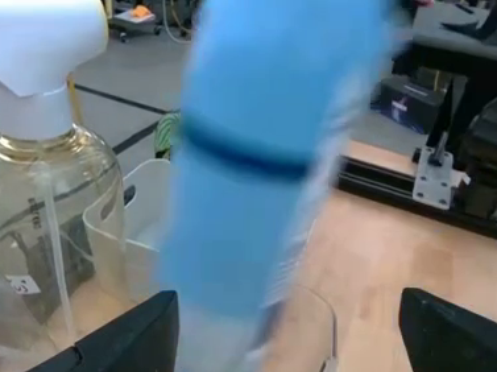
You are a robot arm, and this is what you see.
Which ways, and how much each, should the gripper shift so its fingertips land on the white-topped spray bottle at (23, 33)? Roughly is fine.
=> left by 10cm; up by 7cm; forward by 9cm
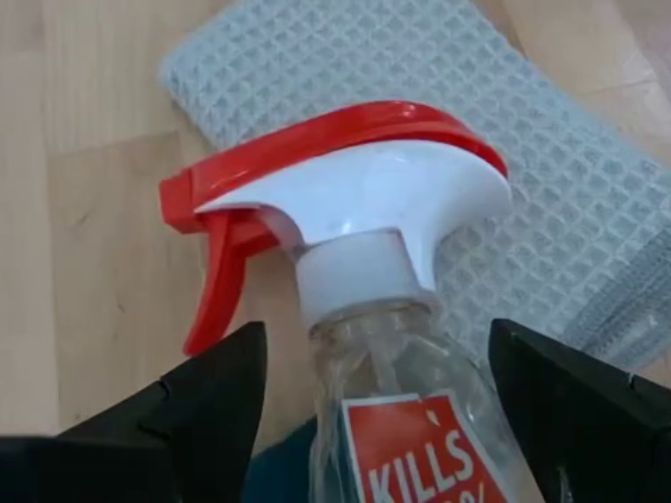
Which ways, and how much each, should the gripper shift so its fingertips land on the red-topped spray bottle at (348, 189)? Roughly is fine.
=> left by 1cm; up by 3cm; forward by 1cm
